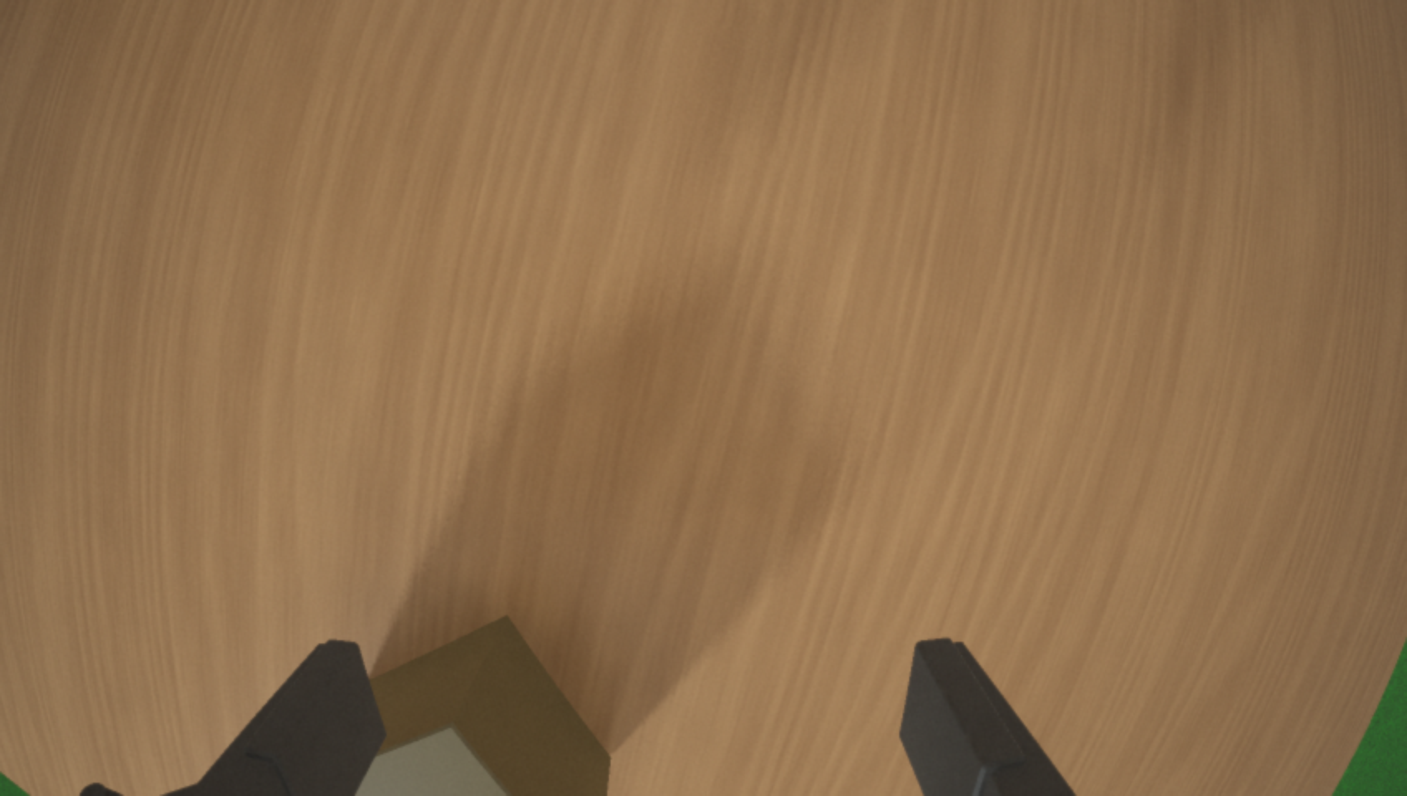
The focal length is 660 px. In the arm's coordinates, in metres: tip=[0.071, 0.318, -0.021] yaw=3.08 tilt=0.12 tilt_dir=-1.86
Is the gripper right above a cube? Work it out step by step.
Cube: pixel (481, 725)
Going straight down, the gripper lands at: (643, 565)
Error right in the image: about -0.033 m
Error up in the image: about -0.019 m
Image right, in the arm's axes = (cos(yaw), sin(yaw)) = (cos(3.08), sin(3.08)) = (-0.998, 0.062)
Image up, in the arm's axes = (-sin(yaw), cos(yaw)) = (-0.062, -0.998)
Move = error right * image right + error up * image up = -0.033 * (-0.998, 0.062) + (-0.019) * (-0.062, -0.998) = (0.034, 0.017) m
New position = tip + move = (0.071, 0.318) + (0.034, 0.017) = (0.105, 0.335) m
Distance to move = sqrt(0.034^2 + 0.017^2) = 0.038 m
Lined up (within 0.02 m)? 0.038 >= 0.02, so no
